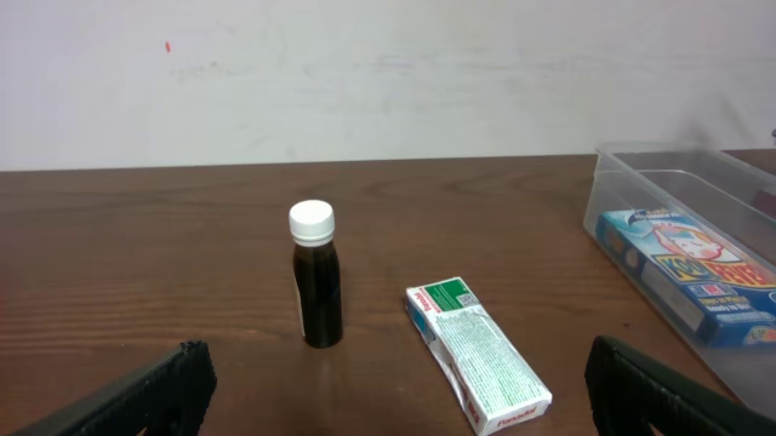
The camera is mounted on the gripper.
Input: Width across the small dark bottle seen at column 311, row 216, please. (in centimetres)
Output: Approx. 3.0 centimetres
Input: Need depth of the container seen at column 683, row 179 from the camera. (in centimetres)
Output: Approx. 43.0 centimetres
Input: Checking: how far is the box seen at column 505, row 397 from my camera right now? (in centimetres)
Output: Approx. 24.0 centimetres
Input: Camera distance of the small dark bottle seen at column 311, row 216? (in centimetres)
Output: Approx. 25.8 centimetres
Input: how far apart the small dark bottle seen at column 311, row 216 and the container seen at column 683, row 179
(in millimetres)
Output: Approx. 415 millimetres
